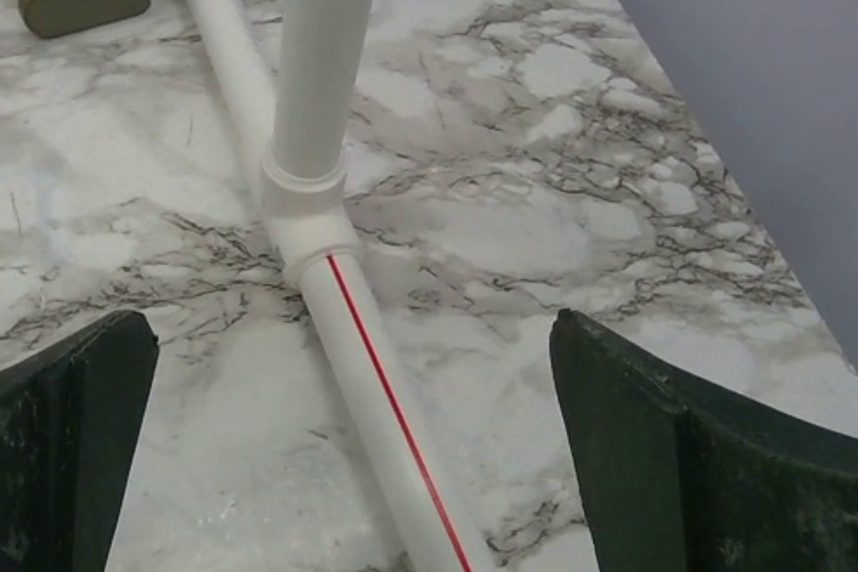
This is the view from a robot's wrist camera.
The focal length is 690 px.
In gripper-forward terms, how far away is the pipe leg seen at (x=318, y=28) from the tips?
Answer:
The pipe leg seen at (x=318, y=28) is 91 mm ahead.
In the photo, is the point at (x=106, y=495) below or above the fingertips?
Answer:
In the photo, the point at (x=106, y=495) is below the fingertips.
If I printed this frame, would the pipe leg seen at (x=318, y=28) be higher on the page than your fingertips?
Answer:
Yes.
